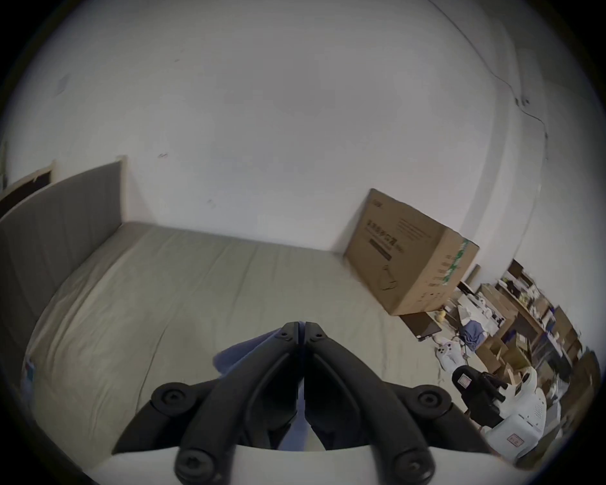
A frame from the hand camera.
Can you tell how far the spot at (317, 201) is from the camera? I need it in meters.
~1.070 meters
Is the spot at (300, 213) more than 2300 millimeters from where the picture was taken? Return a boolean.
false
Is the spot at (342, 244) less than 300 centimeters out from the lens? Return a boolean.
true
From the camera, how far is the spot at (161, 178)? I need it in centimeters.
~76.9 centimeters
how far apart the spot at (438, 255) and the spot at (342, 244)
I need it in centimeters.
~68.6 centimeters
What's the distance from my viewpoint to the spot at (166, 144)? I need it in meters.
~0.695 meters
